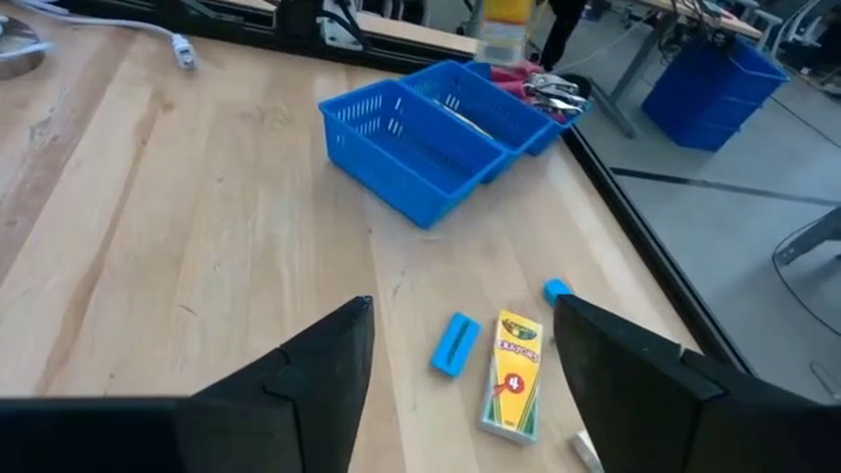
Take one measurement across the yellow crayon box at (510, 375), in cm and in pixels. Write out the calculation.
Real span ≈ 3.7 cm
Edges: (488, 375), (537, 377)
Span in pixels = √((537 - 488)² + (377 - 375)²) = 49 px
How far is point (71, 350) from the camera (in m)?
0.242
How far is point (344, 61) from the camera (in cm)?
56.7
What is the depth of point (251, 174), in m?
0.379
